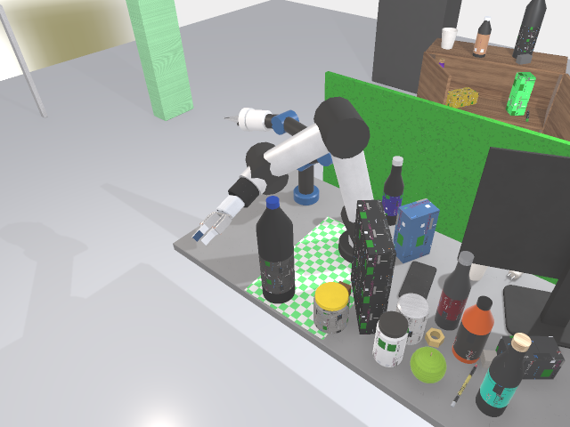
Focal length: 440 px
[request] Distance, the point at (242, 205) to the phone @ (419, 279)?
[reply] 52.1 cm
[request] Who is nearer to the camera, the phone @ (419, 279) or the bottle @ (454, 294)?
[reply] the bottle
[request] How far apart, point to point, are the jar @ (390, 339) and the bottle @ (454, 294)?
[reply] 19.1 cm
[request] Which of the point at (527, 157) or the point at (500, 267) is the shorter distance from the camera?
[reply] the point at (527, 157)
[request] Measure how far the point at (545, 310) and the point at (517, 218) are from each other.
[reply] 28.5 cm
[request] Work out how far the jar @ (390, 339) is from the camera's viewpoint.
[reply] 93.4 cm
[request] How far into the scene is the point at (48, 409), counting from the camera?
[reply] 175.8 cm
